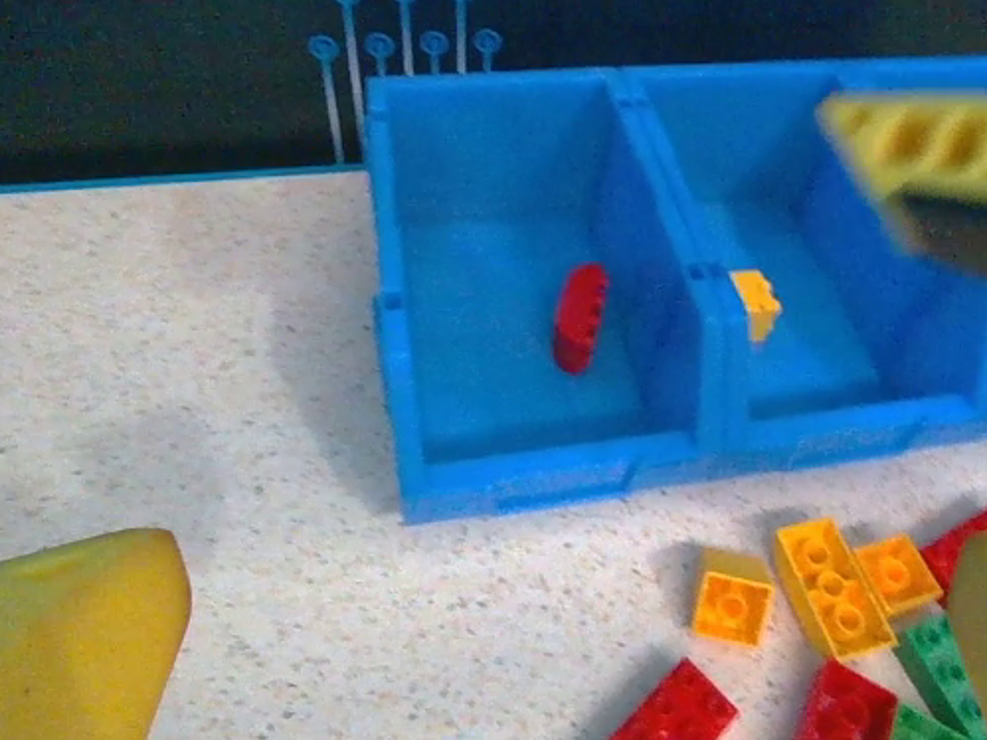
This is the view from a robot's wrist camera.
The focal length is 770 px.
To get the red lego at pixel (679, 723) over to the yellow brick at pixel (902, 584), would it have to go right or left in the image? right
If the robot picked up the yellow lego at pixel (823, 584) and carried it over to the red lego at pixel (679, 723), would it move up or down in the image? down
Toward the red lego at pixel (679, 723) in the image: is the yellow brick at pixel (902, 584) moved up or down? down
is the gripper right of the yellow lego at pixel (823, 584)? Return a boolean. false
